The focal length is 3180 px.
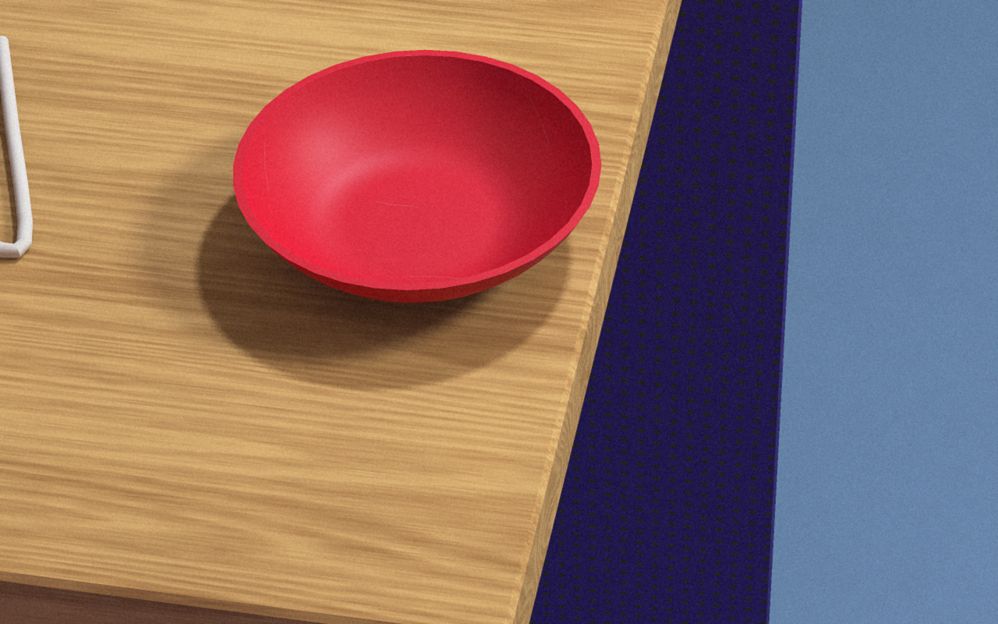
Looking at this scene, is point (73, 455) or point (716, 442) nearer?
point (73, 455)

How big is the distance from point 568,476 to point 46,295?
0.892m

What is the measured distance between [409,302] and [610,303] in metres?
0.797

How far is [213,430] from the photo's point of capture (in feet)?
3.164

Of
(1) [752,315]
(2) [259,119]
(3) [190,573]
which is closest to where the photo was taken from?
(3) [190,573]

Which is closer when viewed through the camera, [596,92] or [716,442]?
[596,92]

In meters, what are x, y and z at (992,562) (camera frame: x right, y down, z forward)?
(0.316, 0.160, 2.033)

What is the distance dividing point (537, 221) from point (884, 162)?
133.3 centimetres

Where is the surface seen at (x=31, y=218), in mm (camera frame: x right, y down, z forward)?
(-152, -31, 1033)

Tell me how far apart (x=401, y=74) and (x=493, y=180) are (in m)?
0.048

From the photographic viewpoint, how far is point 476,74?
104.8 centimetres

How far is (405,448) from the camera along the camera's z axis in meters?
0.957

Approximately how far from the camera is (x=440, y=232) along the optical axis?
102.2 centimetres

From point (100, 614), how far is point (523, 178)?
21.1cm

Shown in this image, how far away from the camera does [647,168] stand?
1702 mm

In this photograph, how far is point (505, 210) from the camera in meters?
1.029

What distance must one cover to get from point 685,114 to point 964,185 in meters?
0.674

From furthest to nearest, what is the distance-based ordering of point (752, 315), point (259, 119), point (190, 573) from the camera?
point (752, 315)
point (259, 119)
point (190, 573)

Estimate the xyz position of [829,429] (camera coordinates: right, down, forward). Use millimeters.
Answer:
(221, 78, 2124)

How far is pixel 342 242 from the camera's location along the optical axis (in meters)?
1.019

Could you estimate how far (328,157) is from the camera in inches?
41.02

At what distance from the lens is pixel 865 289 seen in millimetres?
2223
